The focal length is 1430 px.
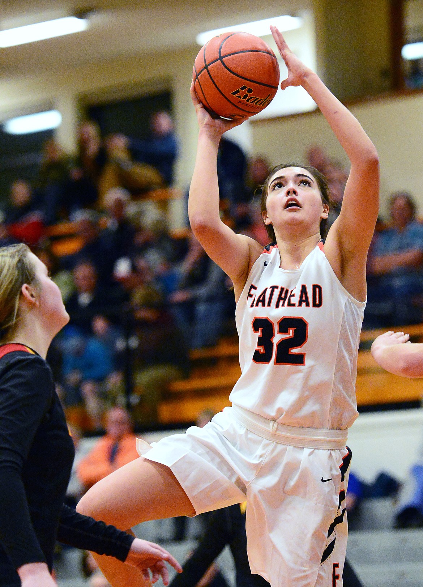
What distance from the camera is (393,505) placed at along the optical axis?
11.7 meters

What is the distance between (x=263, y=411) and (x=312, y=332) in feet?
1.15

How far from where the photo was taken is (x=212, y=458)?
5.46 m

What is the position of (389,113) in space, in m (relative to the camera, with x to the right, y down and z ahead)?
(2.35, -2.36, 18.84)

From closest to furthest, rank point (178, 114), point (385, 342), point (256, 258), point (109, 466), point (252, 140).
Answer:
point (385, 342)
point (256, 258)
point (109, 466)
point (252, 140)
point (178, 114)

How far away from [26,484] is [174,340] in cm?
1013

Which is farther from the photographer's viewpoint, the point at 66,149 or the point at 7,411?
the point at 66,149

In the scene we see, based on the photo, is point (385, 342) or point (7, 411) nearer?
point (7, 411)

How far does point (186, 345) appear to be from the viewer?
14227 millimetres

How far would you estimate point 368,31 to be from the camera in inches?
836

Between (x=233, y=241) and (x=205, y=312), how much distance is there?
8690 millimetres

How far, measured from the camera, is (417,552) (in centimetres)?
1104

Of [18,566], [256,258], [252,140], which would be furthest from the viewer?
[252,140]

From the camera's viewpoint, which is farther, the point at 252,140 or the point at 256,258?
the point at 252,140

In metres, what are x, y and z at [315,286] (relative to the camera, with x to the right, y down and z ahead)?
(0.40, -0.03, 5.43)

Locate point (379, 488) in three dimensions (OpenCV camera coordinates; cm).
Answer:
(145, 168, 1236)

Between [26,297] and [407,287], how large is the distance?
9088 mm

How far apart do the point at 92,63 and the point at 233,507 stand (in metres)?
18.4

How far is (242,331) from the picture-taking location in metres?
5.65

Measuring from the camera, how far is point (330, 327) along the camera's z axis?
534 cm

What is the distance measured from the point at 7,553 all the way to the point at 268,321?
2007 millimetres

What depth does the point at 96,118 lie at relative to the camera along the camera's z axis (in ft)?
83.5

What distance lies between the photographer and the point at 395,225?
565 inches
